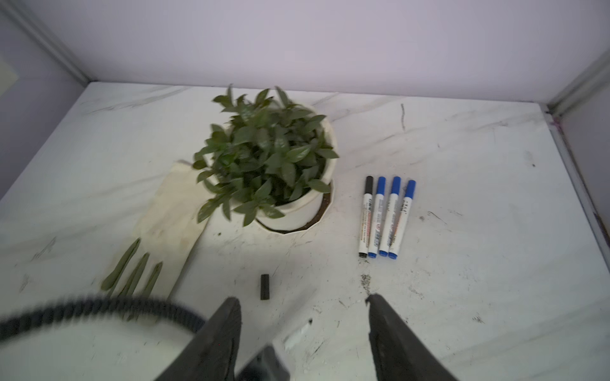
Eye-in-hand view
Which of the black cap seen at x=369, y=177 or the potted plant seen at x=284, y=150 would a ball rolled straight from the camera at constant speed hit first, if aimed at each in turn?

the potted plant

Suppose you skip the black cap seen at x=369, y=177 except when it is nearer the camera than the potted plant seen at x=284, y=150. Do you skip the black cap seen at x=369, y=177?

yes

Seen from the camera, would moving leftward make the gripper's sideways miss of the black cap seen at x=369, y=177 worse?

yes

